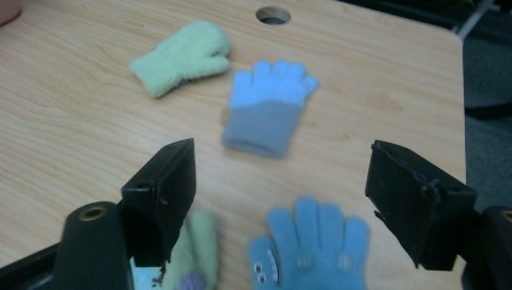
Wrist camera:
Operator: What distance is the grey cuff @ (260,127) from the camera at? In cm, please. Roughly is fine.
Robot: 23 cm
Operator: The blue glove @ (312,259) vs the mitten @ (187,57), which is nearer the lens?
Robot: The blue glove
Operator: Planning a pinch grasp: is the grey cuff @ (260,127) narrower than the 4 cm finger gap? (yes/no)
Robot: No
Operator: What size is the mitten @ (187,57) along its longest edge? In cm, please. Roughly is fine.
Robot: 10 cm
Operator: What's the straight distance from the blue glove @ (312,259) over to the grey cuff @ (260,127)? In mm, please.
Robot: 112 mm
